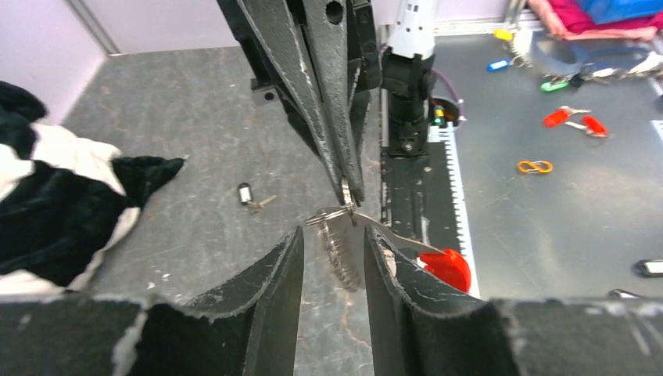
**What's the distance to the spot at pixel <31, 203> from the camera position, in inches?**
Depth: 16.9in.

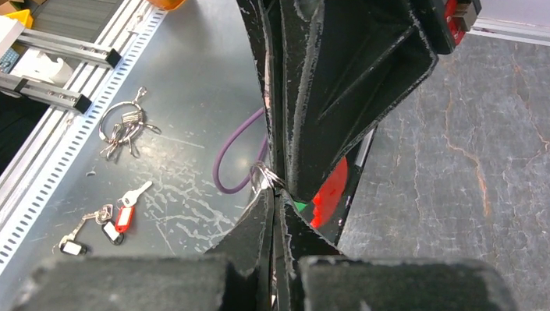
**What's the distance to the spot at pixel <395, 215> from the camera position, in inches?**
Depth: 17.6in.

